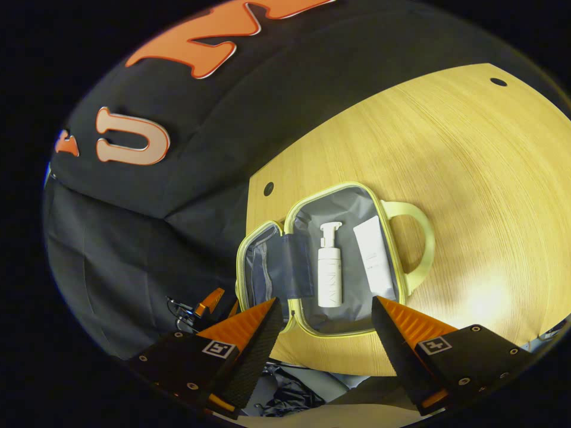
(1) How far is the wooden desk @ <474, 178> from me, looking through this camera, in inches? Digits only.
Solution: 8.1
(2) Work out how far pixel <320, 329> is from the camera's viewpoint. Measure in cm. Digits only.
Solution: 31.4
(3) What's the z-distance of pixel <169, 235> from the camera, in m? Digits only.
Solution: 0.772
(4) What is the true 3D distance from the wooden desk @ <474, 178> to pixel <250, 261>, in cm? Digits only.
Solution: 59.5
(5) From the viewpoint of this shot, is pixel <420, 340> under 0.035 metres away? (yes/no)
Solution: No
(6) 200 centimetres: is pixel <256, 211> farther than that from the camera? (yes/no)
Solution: No
